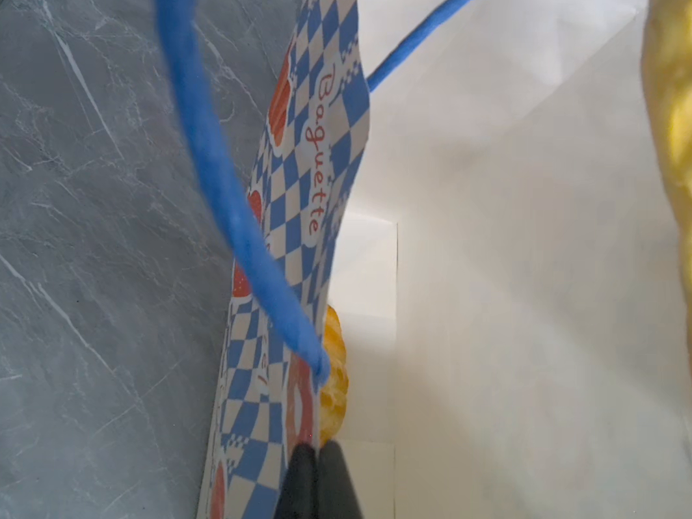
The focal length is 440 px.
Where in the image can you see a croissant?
(334, 358)

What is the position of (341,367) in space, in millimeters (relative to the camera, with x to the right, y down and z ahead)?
(-6, 82, 370)

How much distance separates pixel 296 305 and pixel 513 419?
0.660 ft

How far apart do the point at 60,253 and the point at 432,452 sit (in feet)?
1.021

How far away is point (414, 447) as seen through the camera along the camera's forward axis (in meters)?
0.345

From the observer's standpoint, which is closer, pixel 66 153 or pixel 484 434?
pixel 484 434

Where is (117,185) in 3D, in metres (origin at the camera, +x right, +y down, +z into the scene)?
(-0.195, -0.060, 0.357)

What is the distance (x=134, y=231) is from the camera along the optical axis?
0.351 meters

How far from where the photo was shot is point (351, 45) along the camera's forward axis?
108 millimetres

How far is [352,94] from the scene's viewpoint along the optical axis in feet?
0.343

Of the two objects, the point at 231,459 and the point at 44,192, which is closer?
the point at 231,459

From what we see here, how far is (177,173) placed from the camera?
377mm

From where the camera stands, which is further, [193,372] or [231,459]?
[193,372]

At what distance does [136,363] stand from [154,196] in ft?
0.424

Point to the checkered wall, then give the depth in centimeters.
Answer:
[302,201], 12.0 centimeters

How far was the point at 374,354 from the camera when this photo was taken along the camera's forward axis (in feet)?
1.279

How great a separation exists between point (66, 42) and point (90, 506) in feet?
1.192

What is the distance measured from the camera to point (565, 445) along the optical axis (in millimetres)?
224

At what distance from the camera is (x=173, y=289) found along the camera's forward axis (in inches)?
13.79
